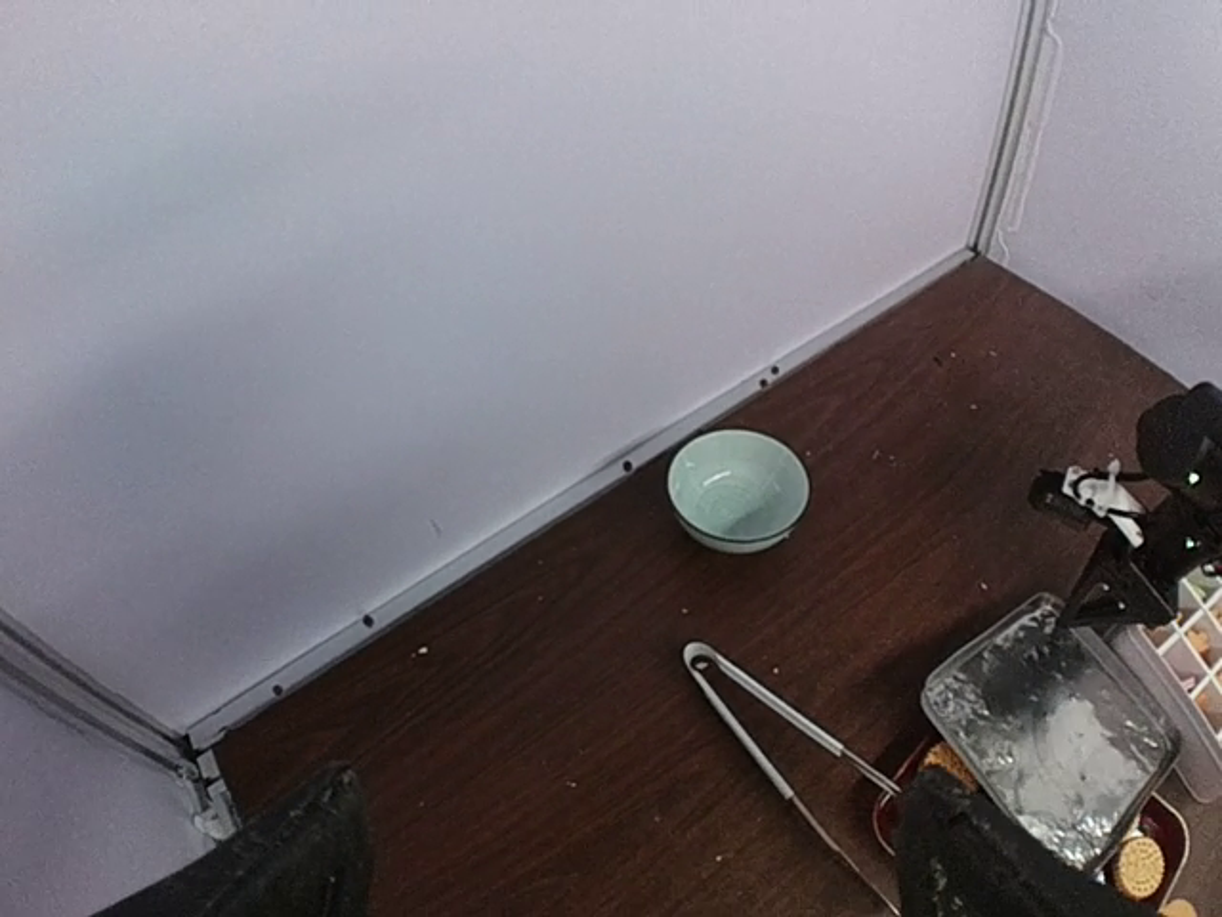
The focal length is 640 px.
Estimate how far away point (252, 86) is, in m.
0.235
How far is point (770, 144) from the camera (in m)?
0.480
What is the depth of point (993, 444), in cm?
58.1
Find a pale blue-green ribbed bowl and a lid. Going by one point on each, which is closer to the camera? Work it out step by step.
Pale blue-green ribbed bowl: at (736, 482), depth ≈ 52.9 cm
Lid: at (1062, 736), depth ≈ 36.6 cm
Depths: 36.6 < 52.9
Answer: lid
